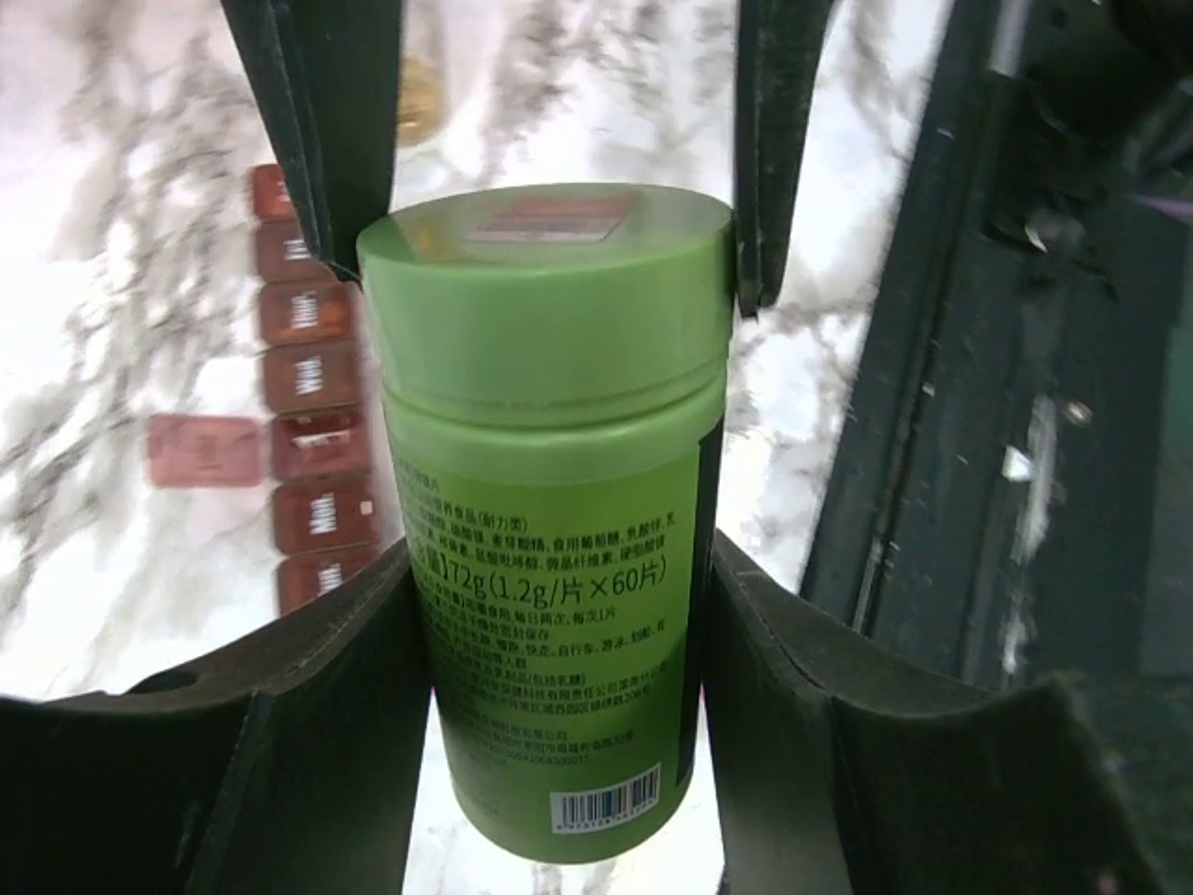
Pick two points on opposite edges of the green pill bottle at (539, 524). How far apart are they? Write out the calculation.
True size ≈ 4.4 cm
Endpoints: (407, 529), (712, 519)
Apparent size = sqrt((712 - 407)^2 + (529 - 519)^2) = 305 px
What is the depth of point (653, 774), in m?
0.12
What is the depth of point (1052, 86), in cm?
40.0
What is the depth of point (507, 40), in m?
0.38
